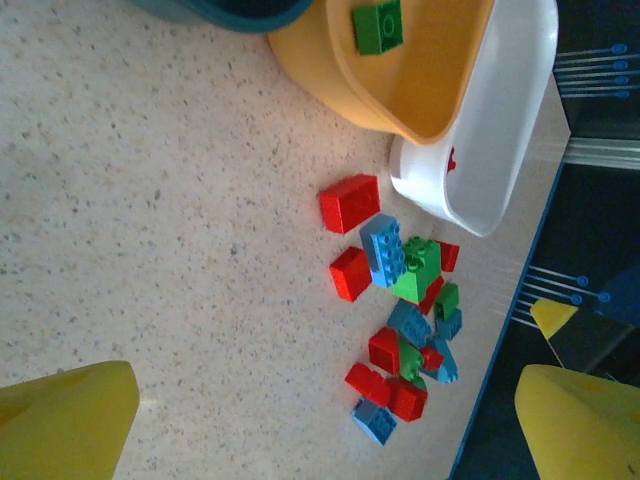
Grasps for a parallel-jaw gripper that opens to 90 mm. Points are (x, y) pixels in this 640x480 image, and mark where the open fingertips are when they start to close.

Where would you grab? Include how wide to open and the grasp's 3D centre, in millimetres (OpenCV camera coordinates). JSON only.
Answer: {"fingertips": [[327, 170], [336, 241]], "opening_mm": 61, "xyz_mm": [10, -25, 311]}

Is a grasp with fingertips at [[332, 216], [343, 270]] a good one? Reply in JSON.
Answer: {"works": false, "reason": "finger_hits_object"}

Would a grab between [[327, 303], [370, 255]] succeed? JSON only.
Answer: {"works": false, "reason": "blocked"}

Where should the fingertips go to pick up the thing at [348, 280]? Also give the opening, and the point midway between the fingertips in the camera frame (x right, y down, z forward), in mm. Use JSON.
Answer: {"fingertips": [[341, 316], [354, 226]], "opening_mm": 84, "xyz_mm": [25, 29, 349]}

